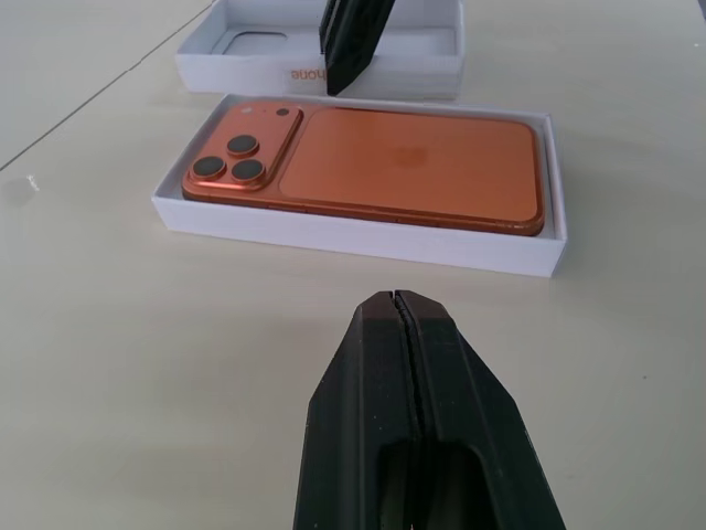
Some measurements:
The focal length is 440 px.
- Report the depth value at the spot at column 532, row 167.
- Approx. 191 mm.
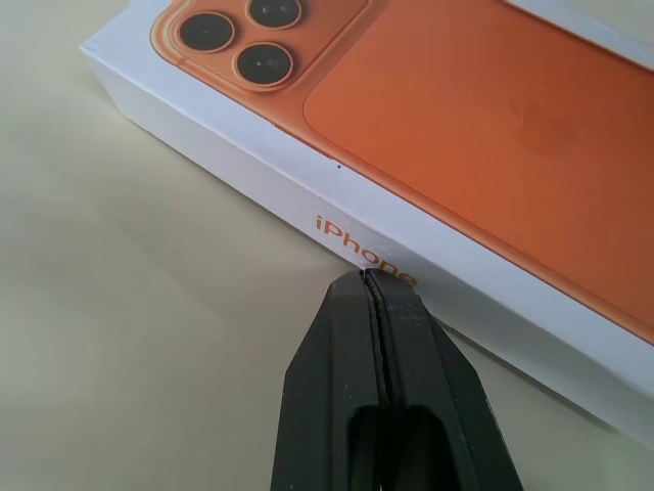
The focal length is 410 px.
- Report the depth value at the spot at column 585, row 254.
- Approx. 84 mm.
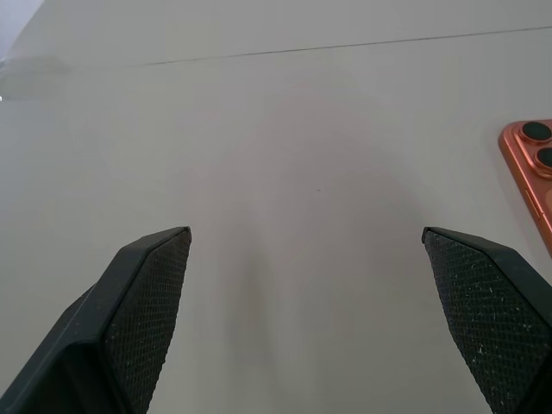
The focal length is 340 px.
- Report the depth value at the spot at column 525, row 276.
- Approx. 66 mm.
